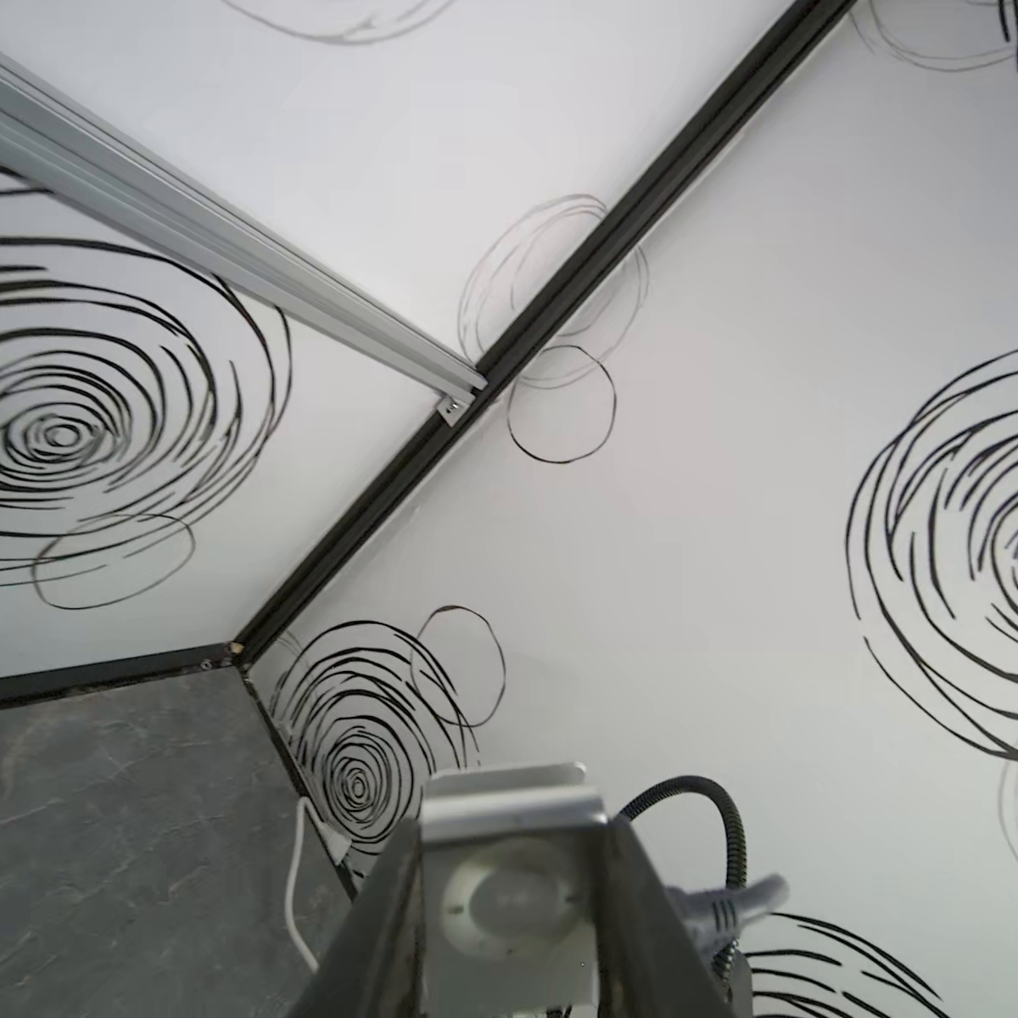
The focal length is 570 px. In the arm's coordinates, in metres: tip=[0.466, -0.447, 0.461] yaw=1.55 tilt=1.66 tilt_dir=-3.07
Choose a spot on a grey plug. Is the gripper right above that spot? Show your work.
Grey plug: at (733, 908)
Where the gripper would land: (513, 837)
Offset right in the image ≈ 0.054 m
Offset up in the image ≈ 0.012 m (measured parallel to the ground, though from here the point appears below the landing spot)
Image right, in the arm's axes = (cos(yaw), sin(yaw)) = (cos(1.55), sin(1.55)) = (0.021, 1.000)
Image up, in the arm's axes = (-sin(yaw), cos(yaw)) = (-1.000, 0.021)
Move = offset right × image right + offset up × image up = 0.054 × (0.021, 1.000) + 0.012 × (-1.000, 0.021) = (-0.011, 0.054) m
Target = tip + move = (0.466, -0.447) + (-0.011, 0.054) = (0.455, -0.393) m
Length of the move = √((-0.011)² + 0.054²) = 0.055 m
Lined up (within 0.02 m)? 0.055 ≥ 0.02, so no
